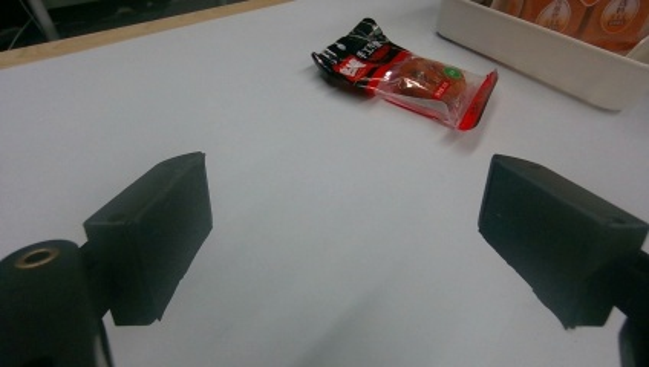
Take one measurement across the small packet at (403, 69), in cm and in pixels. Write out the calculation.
True size ≈ 14.9 cm
Edges: (337, 42), (484, 104)
Size in the image = √((484 - 337)² + (104 - 42)²) = 160 px
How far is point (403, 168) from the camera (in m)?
0.235
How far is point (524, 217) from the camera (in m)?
0.084
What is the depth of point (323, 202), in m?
0.207
